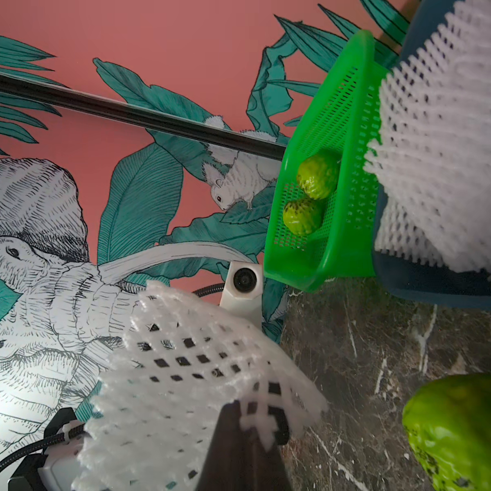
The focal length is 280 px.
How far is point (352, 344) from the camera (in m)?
0.36
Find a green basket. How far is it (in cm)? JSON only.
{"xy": [339, 125], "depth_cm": 43.0}
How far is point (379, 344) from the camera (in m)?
0.31
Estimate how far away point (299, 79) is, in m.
0.50
